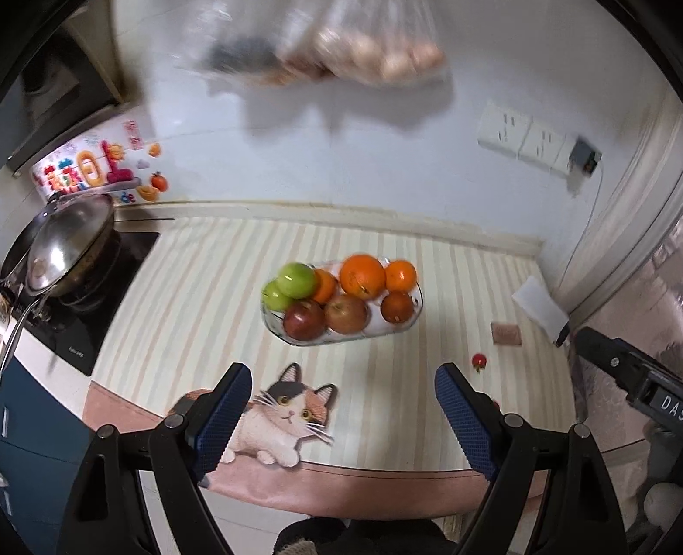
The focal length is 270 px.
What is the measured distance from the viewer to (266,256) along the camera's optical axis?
0.539 metres

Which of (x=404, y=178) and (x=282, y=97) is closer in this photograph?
(x=282, y=97)

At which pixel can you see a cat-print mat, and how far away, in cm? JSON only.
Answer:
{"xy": [283, 418], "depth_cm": 34.8}

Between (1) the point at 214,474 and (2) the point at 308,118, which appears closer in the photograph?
(1) the point at 214,474

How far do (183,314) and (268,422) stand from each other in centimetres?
26.2

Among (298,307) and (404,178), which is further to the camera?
(404,178)

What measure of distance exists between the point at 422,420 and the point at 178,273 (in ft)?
1.803

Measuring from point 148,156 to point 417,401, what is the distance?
76.0 cm

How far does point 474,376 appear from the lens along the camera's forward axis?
1.299 feet

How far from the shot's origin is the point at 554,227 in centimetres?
50.4

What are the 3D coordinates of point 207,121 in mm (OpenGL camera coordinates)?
(-262, 311, -414)

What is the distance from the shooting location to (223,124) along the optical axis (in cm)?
42.4

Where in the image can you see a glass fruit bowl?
(410, 323)

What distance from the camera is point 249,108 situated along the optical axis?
39.8cm

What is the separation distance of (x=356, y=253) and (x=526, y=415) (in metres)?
0.466

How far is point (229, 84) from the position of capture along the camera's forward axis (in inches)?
13.98

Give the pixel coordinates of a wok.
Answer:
(60,253)

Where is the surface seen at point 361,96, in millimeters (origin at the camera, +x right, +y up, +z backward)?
(33, 303, -373)

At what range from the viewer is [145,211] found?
23.44 inches

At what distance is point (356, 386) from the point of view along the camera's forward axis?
38.6 centimetres
